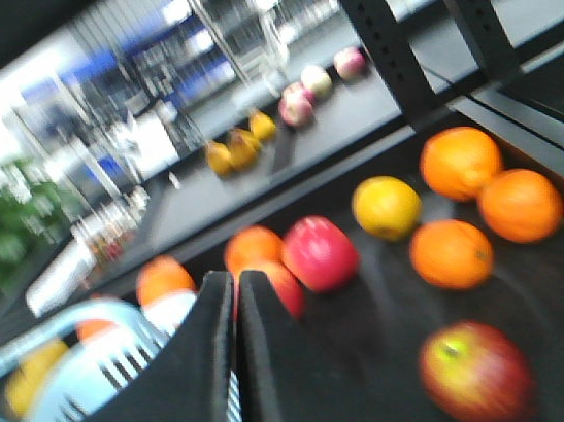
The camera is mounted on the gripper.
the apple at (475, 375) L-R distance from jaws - 16.9cm to the right
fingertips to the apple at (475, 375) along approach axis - 19.6cm
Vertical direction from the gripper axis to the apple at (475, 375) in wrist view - down
